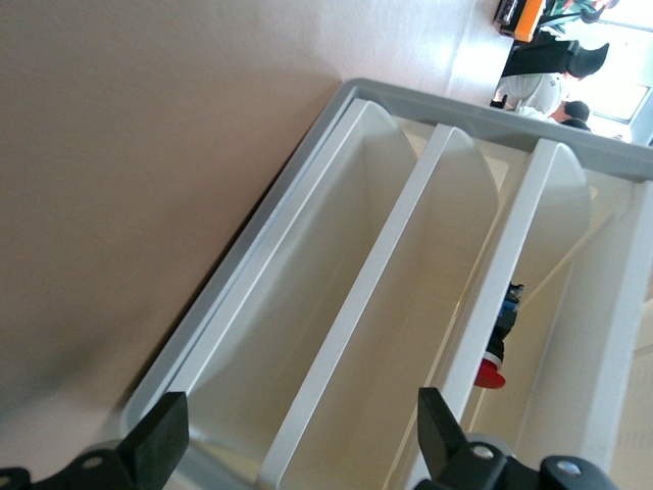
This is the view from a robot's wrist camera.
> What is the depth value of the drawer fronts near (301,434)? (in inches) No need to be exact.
approximately 8 inches
